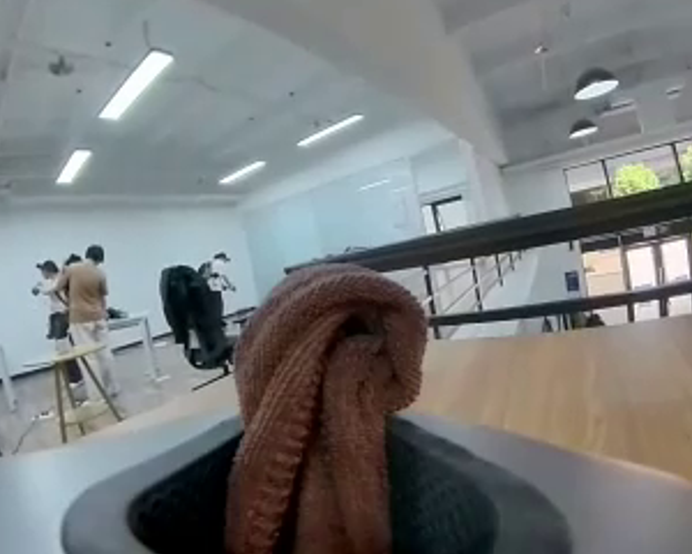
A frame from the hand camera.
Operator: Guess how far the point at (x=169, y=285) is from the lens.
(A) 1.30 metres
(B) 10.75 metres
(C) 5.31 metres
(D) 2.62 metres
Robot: (D)
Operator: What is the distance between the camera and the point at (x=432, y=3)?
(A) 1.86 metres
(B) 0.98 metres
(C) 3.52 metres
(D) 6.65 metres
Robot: (C)
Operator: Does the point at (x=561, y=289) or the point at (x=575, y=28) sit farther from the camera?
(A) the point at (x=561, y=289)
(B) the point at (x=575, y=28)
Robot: (A)
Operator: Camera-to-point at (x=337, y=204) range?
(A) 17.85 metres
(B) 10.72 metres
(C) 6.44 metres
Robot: (C)
